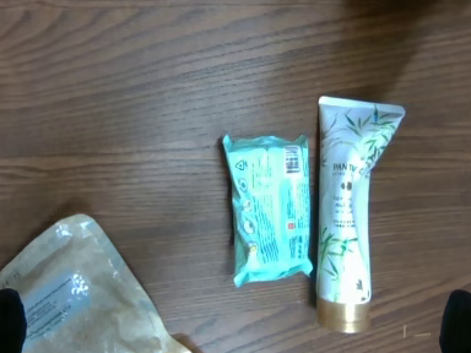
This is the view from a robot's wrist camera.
Operator: Is the tube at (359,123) located at the right of the gripper, in this picture?
a: No
b: Yes
Robot: b
Operator: Is the green packet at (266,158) located at the right of the gripper, in this picture?
a: No
b: Yes
Robot: b
Operator: Approach-axis distance from fingertips to the tube, please.
a: 272 mm
b: 176 mm
c: 418 mm
Robot: a
Operator: Is the green packet beyond where the jaws end up after a 100 mm advance along their pointing direction?
a: No
b: Yes
Robot: b
